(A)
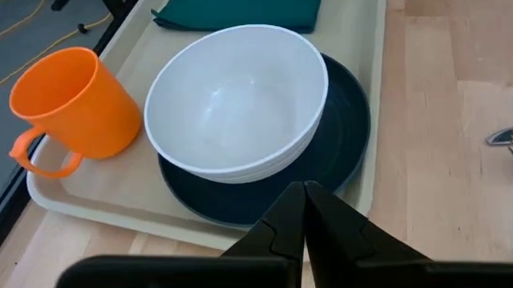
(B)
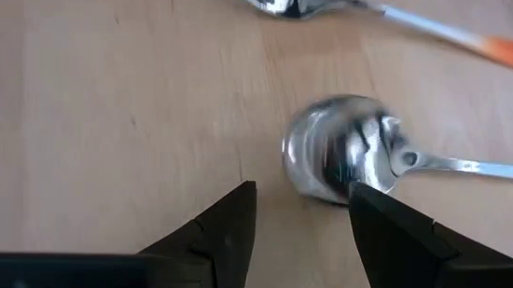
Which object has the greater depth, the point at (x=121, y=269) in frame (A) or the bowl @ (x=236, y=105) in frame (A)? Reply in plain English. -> Between the bowl @ (x=236, y=105) in frame (A) and the point at (x=121, y=269) in frame (A), the one that lies farther from the camera is the bowl @ (x=236, y=105) in frame (A).
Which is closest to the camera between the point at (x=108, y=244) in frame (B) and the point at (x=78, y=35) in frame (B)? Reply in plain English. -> Between the point at (x=108, y=244) in frame (B) and the point at (x=78, y=35) in frame (B), the one closer to the camera is the point at (x=108, y=244) in frame (B).
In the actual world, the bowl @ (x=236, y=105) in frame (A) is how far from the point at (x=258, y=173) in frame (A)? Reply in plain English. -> The distance from the bowl @ (x=236, y=105) in frame (A) to the point at (x=258, y=173) in frame (A) is 102 millimeters.
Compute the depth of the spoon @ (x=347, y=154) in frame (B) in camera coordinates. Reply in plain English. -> The range from the camera to the spoon @ (x=347, y=154) in frame (B) is 108 millimeters.
